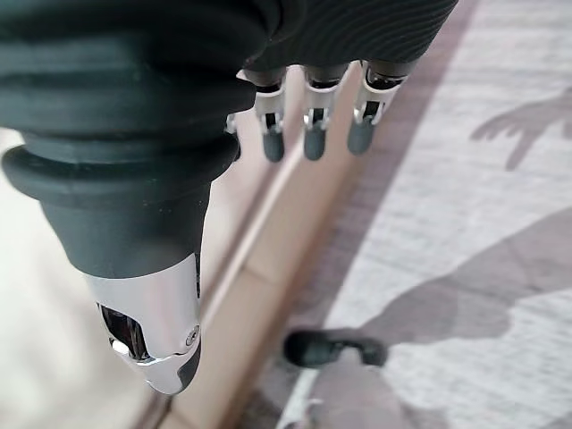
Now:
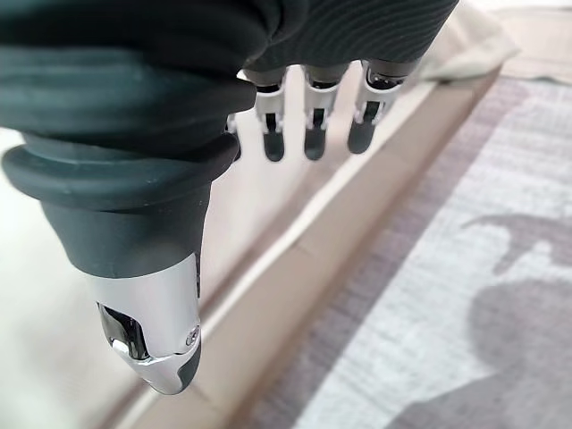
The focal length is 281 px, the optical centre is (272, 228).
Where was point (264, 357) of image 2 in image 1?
[301, 245]
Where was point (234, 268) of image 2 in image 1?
[261, 185]
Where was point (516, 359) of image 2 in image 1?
[515, 203]
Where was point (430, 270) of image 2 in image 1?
[433, 148]
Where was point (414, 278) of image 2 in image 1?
[419, 159]
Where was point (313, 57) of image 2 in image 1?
on the gripper
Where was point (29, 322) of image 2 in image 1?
hidden
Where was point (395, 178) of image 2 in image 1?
hidden
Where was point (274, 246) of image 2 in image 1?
[288, 159]
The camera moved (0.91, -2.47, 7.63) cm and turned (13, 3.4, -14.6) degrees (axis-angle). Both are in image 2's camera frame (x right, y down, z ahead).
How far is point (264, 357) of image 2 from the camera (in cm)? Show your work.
Match in image 1: (301, 245)
Lens distortion: small
Corrected for the turn = (301, 245) rotated by (-13, -3.4, 14.6) degrees = (271, 315)
Shift in y = 315 - 357 = -42 px
Pixels from centre = 315 - 228 = 87 px
Depth = (focal length * move down - pixels from centre * move ahead) / shift = (281 * (-2.47) - 87 * 7.63) / (-42) = (-694.07 - 663.81) / (-42) = -1357.88 / (-42) = 32.3 cm
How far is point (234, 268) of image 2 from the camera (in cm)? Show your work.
Match in image 1: (261, 185)
Lens distortion: small
Corrected for the turn = (261, 185) rotated by (-13, -3.4, 14.6) degrees = (248, 245)
Shift in y = 245 - 268 = -23 px
Pixels from centre = 245 - 228 = 17 px
Depth = (focal length * move down - pixels from centre * move ahead) / shift = (281 * (-2.47) - 17 * 7.63) / (-23) = (-694.07 - 129.71) / (-23) = -823.78 / (-23) = 35.8 cm
